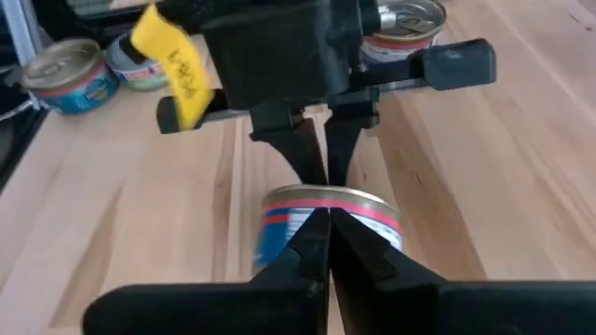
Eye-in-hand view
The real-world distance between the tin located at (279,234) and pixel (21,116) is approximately 14.8 inches.
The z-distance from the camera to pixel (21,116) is 13.3 inches.
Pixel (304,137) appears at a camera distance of 6.8 inches.
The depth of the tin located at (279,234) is 5.6 inches.
